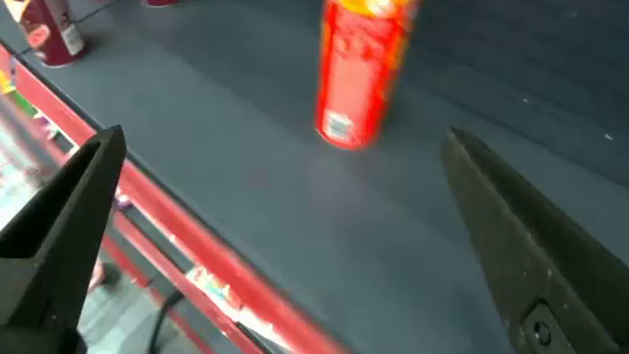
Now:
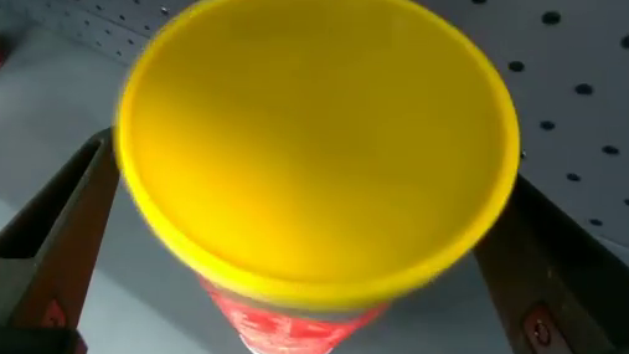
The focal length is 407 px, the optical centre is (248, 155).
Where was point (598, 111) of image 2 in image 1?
[511, 1]
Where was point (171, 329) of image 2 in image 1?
[279, 123]
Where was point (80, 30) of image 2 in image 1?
out of view
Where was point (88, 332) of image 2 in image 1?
[234, 119]
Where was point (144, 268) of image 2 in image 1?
[265, 97]
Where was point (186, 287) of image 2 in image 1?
[289, 107]
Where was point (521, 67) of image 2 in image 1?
out of view
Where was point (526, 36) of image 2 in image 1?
out of view
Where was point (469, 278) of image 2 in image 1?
[453, 123]
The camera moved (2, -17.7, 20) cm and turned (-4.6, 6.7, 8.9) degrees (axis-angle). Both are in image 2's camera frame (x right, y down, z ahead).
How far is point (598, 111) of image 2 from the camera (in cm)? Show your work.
Same point in image 1: (511, 1)
Lens distortion: small
Without the rotation = (511, 1) rotated by (4.6, -6.7, -8.9) degrees = (428, -61)
Parallax in y = -61 - 111 = -172 px
Pixels from centre = -61 - 155 = -216 px
Depth = (focal length × move down - pixels from centre × move ahead) / parallax = (407 × (-17.7) - (-216) × 20) / (-172) = (-7203.9 - (-4320)) / (-172) = -2883.9 / (-172) = 16.8 cm
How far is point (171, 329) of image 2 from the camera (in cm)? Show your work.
Same point in image 1: (279, 123)
Lens distortion: small
Without the rotation = (279, 123) rotated by (4.6, -6.7, -8.9) degrees = (224, 89)
Parallax in y = 89 - 329 = -240 px
Pixels from centre = 89 - 155 = -66 px
Depth = (focal length × move down - pixels from centre × move ahead) / parallax = (407 × (-17.7) - (-66) × 20) / (-240) = (-7203.9 - (-1320)) / (-240) = -5883.9 / (-240) = 24.5 cm
